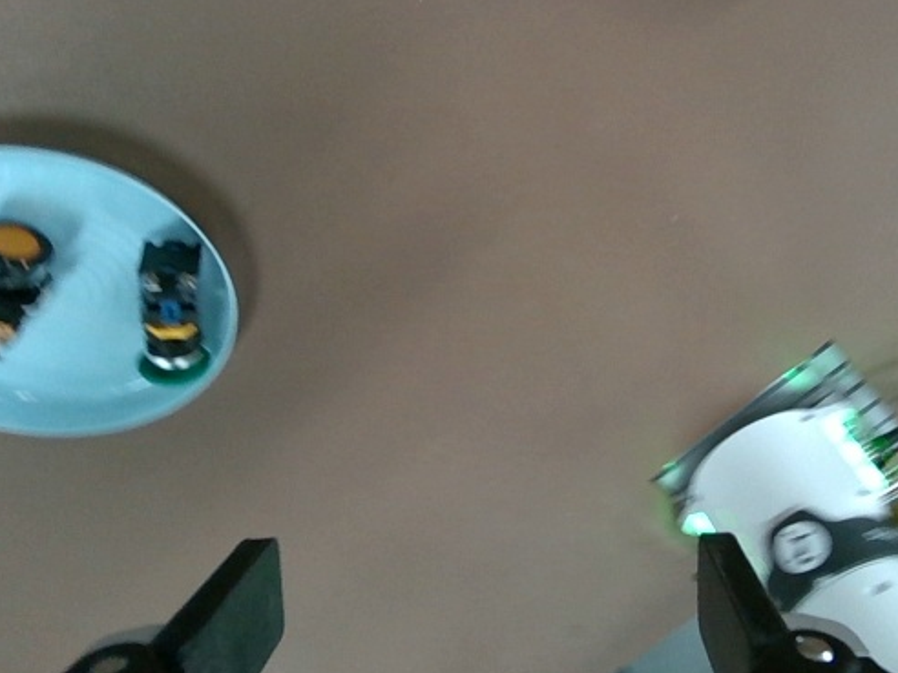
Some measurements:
Prompt: Sideways, where's the light-blue plate near <79, 383> compared to the fingertips?
Response: 0.270m to the left.

Prompt: Side offset from my fingertips to the orange switch near <2, 272>?
Response: 0.254m to the left.

Prompt: Determine the axial distance between the fingertips and the light-blue plate near <79, 383>.
Response: 0.262m ahead.

Prompt: How far does the hand need to go straight ahead to be even with the orange switch near <2, 272>?
Response: Approx. 0.186m.

